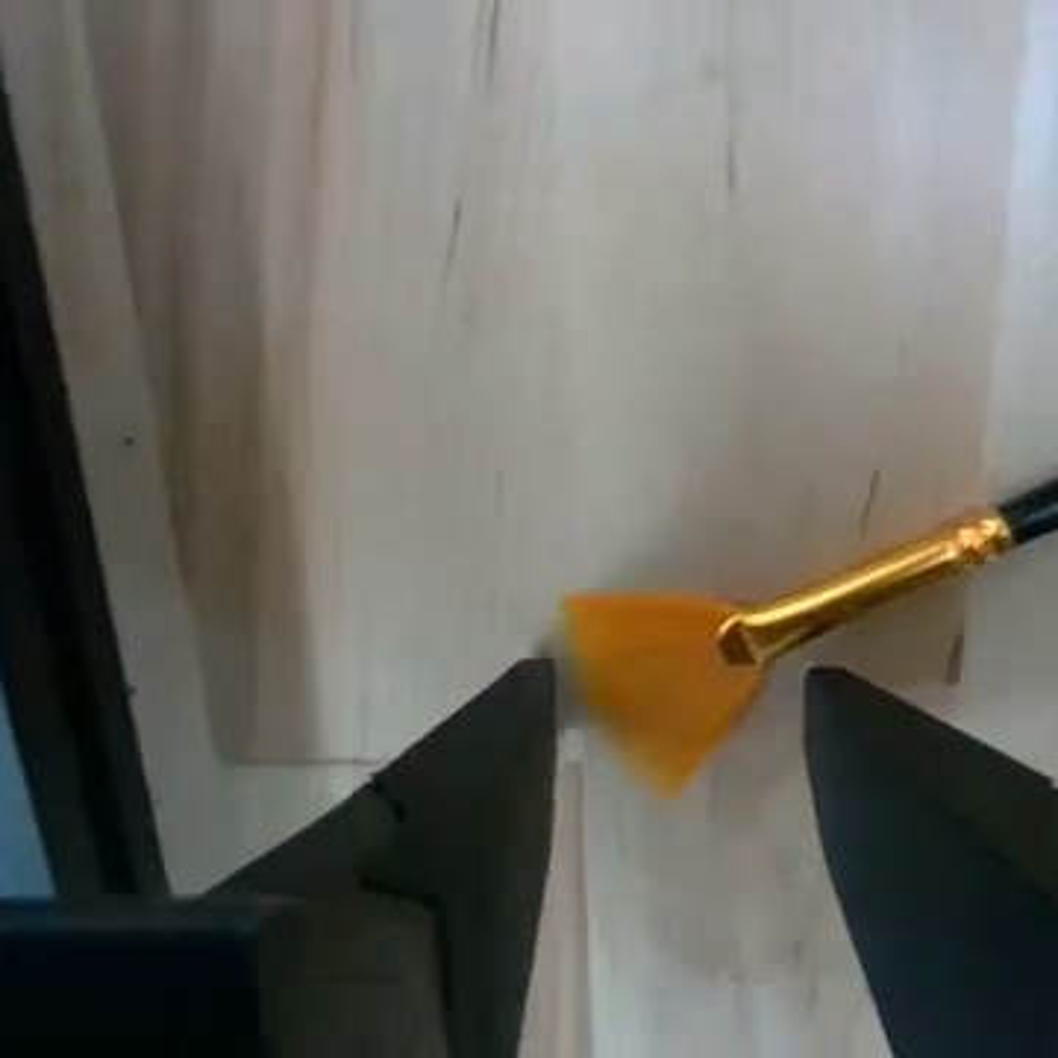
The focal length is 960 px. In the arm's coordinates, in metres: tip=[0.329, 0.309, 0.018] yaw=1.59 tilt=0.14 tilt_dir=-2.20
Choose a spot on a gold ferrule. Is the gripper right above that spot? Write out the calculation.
Gold ferrule: at (768, 630)
Going straight down, the gripper lands at: (684, 703)
Error right in the picture ≈ 0.009 m
Error up in the picture ≈ 0.010 m
Picture right, in the arm's axes = (cos(yaw), sin(yaw)) = (cos(1.59), sin(1.59)) = (-0.019, 1.000)
Picture up, in the arm's axes = (-sin(yaw), cos(yaw)) = (-1.000, -0.019)
Move = error right · picture right + error up · picture up = 0.009 · (-0.019, 1.000) + 0.010 · (-1.000, -0.019) = (-0.010, 0.009) m
Target = tip + move = (0.329, 0.309) + (-0.010, 0.009) = (0.319, 0.318) m
Distance to move = √((-0.010)² + 0.009²) = 0.013 m
Lined up (within 0.02 m)? 0.013 < 0.02, so yes
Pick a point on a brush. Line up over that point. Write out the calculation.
Brush: at (677, 650)
Going straight down, the gripper lands at: (684, 703)
Error right in the picture ≈ 0.000 m
Error up in the picture ≈ 0.007 m
Picture right, in the arm's axes = (cos(yaw), sin(yaw)) = (cos(1.59), sin(1.59)) = (-0.019, 1.000)
Picture up, in the arm's axes = (-sin(yaw), cos(yaw)) = (-1.000, -0.019)
Move = error right · picture right + error up · picture up = 0.000 · (-0.019, 1.000) + 0.007 · (-1.000, -0.019) = (-0.007, 0.000) m
Target = tip + move = (0.329, 0.309) + (-0.007, 0.000) = (0.322, 0.309) m
Distance to move = √((-0.007)² + 0.000²) = 0.007 m
Lined up to begin with (within 0.02 m)? 0.007 < 0.02, so yes
